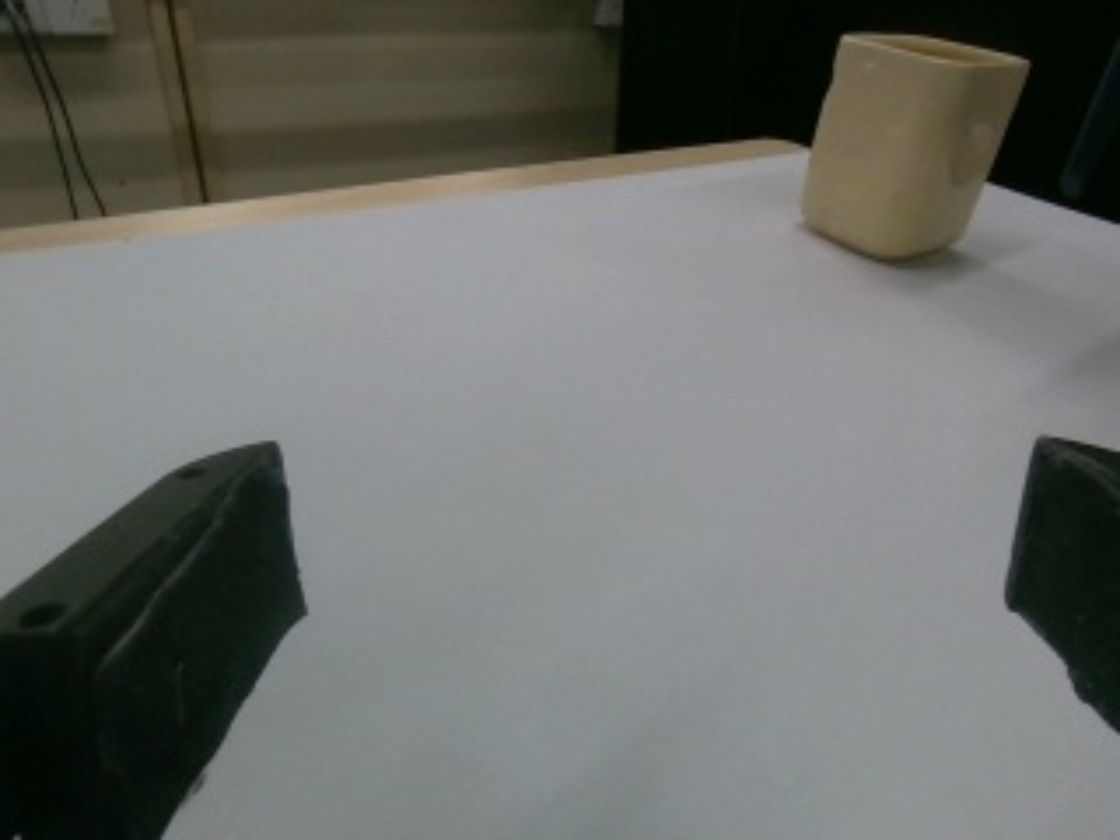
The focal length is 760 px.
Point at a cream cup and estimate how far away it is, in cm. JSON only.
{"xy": [911, 145], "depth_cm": 39.9}
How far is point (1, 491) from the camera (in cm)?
22.2
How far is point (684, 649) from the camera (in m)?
0.20
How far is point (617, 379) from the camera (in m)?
0.30
